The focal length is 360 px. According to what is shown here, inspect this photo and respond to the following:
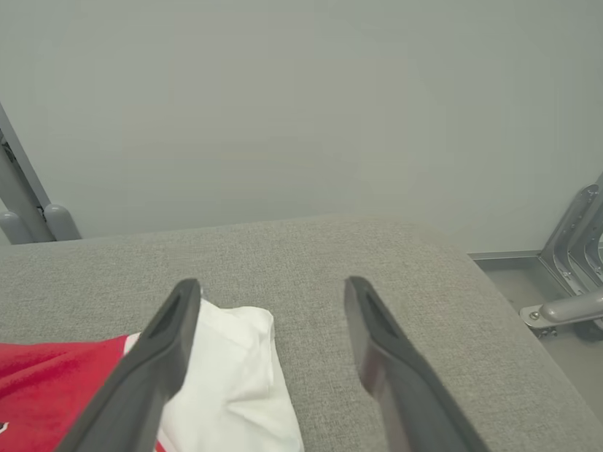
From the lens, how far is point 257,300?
265 millimetres

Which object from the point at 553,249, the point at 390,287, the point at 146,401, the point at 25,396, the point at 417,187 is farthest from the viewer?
the point at 553,249

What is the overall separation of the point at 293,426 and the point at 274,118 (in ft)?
1.462

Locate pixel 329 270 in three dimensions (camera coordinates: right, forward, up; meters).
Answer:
(0.023, 0.301, -0.038)

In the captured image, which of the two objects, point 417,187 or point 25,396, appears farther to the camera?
point 417,187

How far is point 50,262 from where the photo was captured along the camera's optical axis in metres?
0.290

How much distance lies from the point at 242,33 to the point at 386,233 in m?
0.313

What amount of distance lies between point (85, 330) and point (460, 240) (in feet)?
2.244

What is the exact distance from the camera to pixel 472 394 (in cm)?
22.0

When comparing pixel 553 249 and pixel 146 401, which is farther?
pixel 553 249

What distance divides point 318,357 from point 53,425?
0.500 ft

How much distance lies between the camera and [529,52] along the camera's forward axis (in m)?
0.530

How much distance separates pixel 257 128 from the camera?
54.3cm

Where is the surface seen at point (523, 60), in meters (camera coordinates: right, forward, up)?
(0.303, 0.536, 0.226)

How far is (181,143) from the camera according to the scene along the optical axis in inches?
21.15

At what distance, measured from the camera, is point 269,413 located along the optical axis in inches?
6.91

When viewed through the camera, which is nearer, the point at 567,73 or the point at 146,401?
the point at 146,401

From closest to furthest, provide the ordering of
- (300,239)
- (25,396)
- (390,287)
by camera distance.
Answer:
(25,396)
(390,287)
(300,239)

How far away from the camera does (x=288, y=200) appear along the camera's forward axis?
62.7 centimetres

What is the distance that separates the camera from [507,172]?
64.6 cm

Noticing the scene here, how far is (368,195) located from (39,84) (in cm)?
51.3

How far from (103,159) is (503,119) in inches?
24.03

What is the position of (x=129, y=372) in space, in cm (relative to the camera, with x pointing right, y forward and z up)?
(-3.5, 6.8, -3.0)
